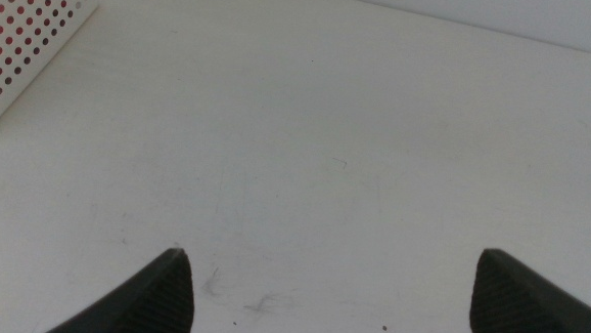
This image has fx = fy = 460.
- Range to the dustbin at <20, 38>, in millimetres?
- 504 millimetres
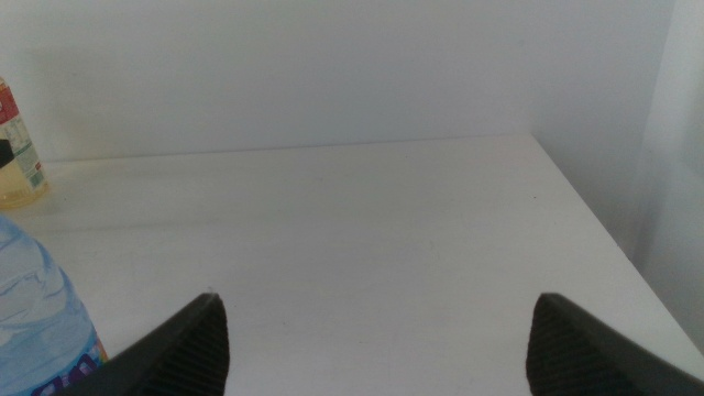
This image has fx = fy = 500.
- Range to the spot at pixel <143, 285>, in millimetres?
- 405 millimetres
